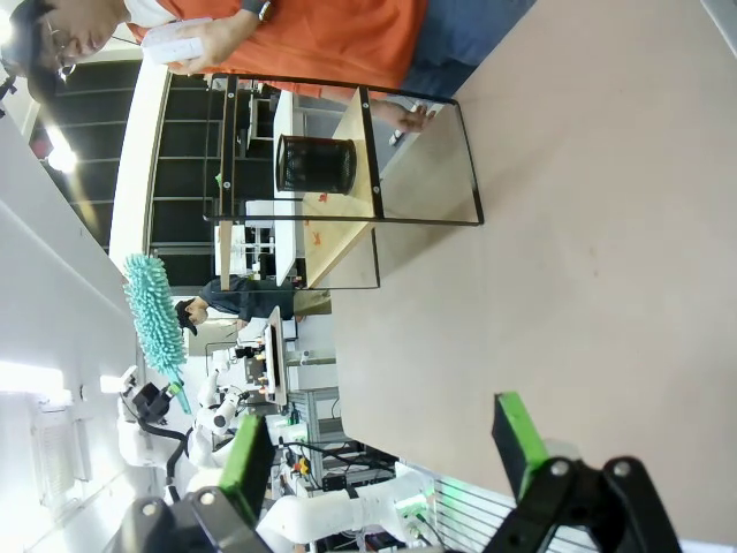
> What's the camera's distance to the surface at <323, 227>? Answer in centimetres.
Estimated at 72 centimetres.
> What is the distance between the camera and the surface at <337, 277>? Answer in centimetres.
It's about 121 centimetres away.
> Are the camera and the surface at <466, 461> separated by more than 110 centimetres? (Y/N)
N
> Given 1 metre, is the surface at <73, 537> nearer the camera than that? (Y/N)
N
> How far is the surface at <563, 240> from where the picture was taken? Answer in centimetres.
41 centimetres from the camera.
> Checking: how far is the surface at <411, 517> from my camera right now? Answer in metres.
The surface at <411, 517> sits about 0.94 metres away.
